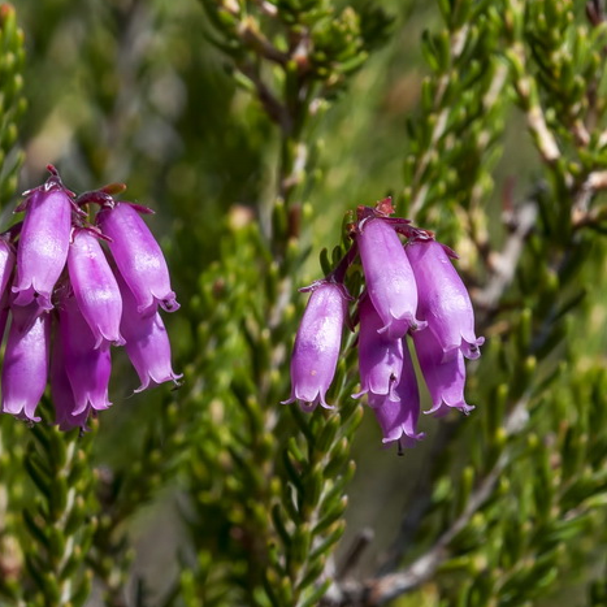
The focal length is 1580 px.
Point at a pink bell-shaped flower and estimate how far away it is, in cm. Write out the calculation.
Position in the image: (42, 248)
Edge pixels: (24, 324), (56, 173)
Apparent size = sqrt((56 - 24)^2 + (324 - 173)^2) = 154 px
Physical size ≈ 1.1 cm
Distance = focal length * physical size / apparent size = 1580 * 1.1 / 154 = 11.3 cm
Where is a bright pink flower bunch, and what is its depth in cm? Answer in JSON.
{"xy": [61, 306], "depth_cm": 11.3}
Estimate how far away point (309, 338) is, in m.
0.107
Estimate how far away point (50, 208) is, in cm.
10.9
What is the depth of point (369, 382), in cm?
10.8
